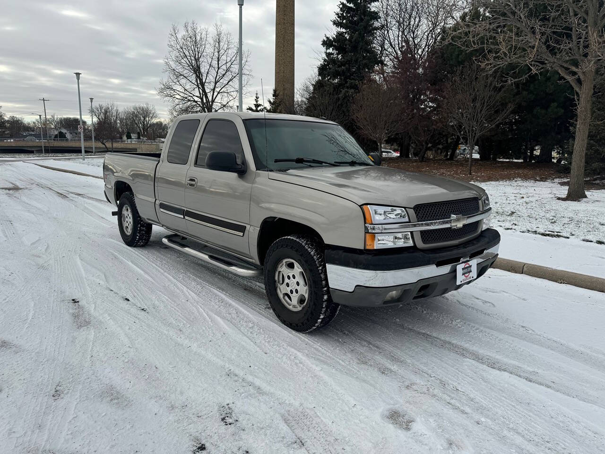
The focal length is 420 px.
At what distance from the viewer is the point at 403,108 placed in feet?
82.8

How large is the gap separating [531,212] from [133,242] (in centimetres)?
853

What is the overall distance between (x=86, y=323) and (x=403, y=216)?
2.89 m

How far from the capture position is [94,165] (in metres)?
24.5

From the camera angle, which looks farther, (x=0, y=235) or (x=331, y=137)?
(x=0, y=235)

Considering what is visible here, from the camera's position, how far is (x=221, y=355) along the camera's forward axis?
3.22 meters

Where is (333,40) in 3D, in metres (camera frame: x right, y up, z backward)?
(2.32, 13.99, -31.19)

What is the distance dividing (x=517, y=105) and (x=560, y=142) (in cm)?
333

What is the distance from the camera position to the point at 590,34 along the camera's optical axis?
9930 mm

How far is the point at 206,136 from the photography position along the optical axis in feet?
15.9

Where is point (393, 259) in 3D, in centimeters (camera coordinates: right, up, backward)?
(67, -24, -308)

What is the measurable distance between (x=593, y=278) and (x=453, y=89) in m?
19.9

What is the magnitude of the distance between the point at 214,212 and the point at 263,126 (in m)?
1.06

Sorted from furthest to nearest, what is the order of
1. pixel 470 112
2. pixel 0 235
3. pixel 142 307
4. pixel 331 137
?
pixel 470 112 → pixel 0 235 → pixel 331 137 → pixel 142 307

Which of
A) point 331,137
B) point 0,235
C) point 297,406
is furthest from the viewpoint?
point 0,235

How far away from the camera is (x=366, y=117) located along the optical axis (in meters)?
23.3

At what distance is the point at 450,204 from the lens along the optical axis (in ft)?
11.5

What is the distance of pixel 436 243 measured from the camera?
3.35 meters

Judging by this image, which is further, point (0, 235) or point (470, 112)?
point (470, 112)

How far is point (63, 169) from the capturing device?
830 inches

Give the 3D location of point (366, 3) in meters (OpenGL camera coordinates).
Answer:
(4.75, 16.55, -30.80)

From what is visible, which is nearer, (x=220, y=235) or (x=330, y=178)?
(x=330, y=178)

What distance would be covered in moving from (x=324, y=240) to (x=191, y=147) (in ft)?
8.26
